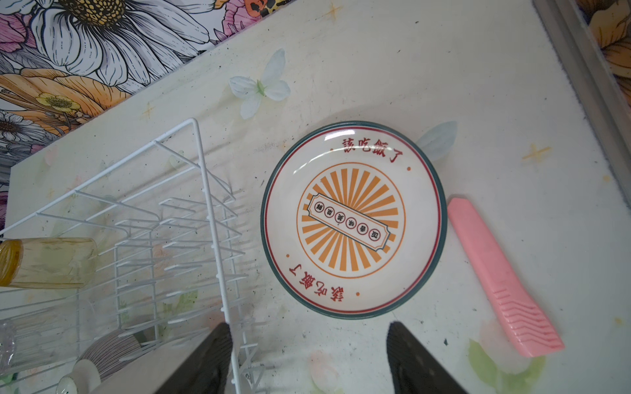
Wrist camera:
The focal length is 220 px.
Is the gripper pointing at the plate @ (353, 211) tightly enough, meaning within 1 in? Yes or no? no
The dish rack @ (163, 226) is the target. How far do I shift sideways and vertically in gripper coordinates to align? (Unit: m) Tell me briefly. It's 0.245 m to the left and 0.107 m down.
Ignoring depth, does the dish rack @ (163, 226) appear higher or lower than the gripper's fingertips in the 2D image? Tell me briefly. In the 2D image, the dish rack @ (163, 226) appears higher than the gripper's fingertips.
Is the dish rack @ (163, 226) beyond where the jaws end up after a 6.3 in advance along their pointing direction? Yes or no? yes
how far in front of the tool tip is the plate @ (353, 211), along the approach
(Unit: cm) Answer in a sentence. To be level with the plate @ (353, 211), the gripper must still advance 16.1 cm.
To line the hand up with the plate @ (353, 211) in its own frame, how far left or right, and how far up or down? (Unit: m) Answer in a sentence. It's 0.053 m to the right and 0.029 m down in the gripper's frame.
